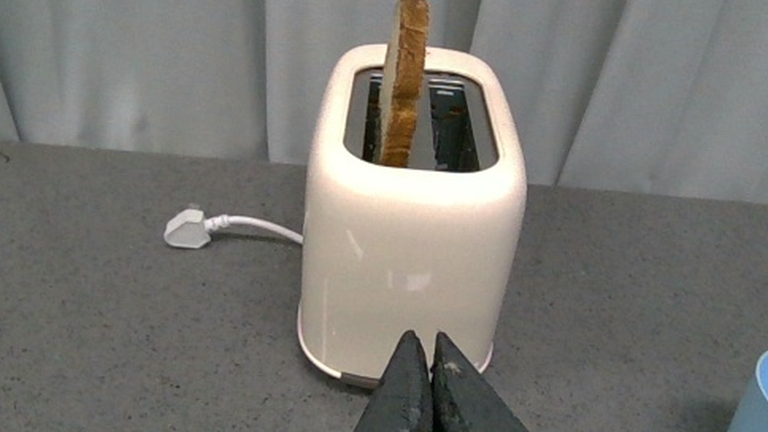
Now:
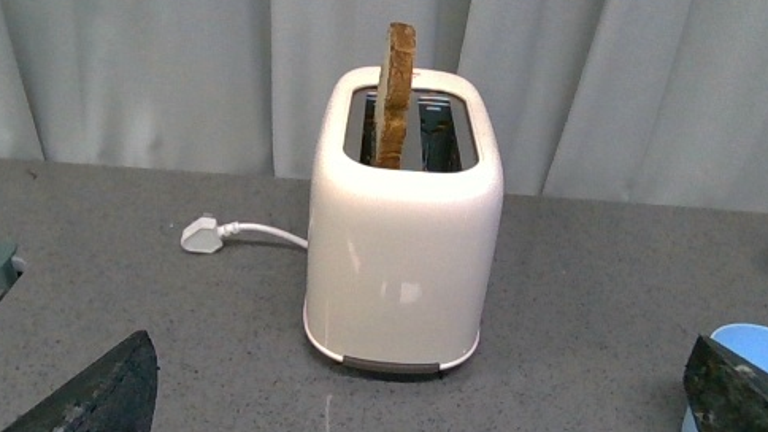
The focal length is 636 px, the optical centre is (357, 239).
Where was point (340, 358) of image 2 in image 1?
[337, 374]
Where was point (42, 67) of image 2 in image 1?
[14, 40]
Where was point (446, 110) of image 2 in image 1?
[460, 95]
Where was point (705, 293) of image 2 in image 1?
[736, 298]
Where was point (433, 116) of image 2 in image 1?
[445, 101]
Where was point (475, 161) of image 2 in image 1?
[494, 157]
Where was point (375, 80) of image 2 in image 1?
[380, 59]
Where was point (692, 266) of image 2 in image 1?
[721, 266]
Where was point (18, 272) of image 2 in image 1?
out of view
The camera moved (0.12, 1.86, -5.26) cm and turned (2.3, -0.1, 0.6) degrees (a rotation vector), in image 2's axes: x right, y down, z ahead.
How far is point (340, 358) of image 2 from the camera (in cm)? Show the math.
Match in image 1: (337, 374)
Lens distortion: small
With the camera's turn undone = (337, 374) rotated by (-2.3, 0.1, -0.6) degrees = (339, 401)
Shift in y = 401 - 358 = 43 px
Pixels from centre = 401 - 239 = 162 px
Depth = (focal length * move down - pixels from centre * move ahead) / shift = (636 * 1.86 - 162 * (-5.26)) / 43 = (1182.96 - (-852.12)) / 43 = 2035.08 / 43 = 47.3 cm
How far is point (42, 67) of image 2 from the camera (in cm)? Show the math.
Match in image 1: (14, 40)
Lens distortion: small
With the camera's turn undone = (14, 40) rotated by (-2.3, 0.1, -0.6) degrees = (17, 71)
Shift in x = 17 - 42 = -25 px
Pixels from centre = 17 - 357 = -340 px
Depth = (focal length * move right - pixels from centre * move ahead) / shift = (636 * 0.12 - (-340) * (-5.26)) / (-25) = (76.32 - 1788.4) / (-25) = -1712.08 / (-25) = 68.5 cm
